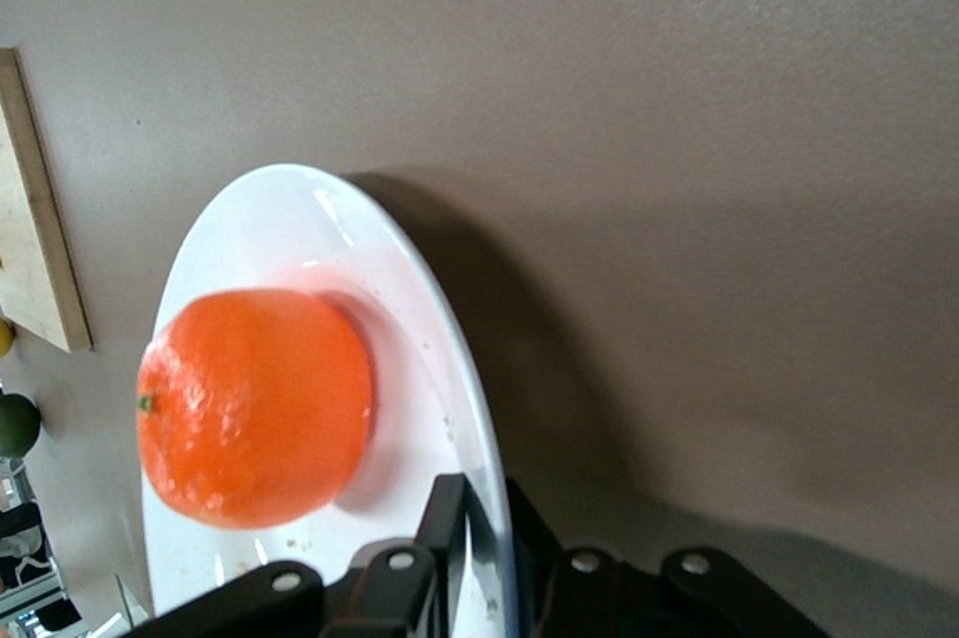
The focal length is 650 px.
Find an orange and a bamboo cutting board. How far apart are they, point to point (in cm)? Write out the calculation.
Orange: at (254, 383), depth: about 16.9 cm
Bamboo cutting board: at (34, 282), depth: about 55.8 cm
Gap in the image plane: about 35.8 cm
Depth gap = 55.8 - 16.9 = 38.9 cm
Straight-line distance = sqrt(gap in the image plane^2 + depth gap^2) = sqrt(35.8^2 + 38.9^2) = 52.9 cm
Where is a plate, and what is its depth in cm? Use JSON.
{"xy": [293, 225], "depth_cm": 19.2}
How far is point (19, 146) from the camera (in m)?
0.488
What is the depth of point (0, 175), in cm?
54.4
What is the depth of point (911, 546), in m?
0.112
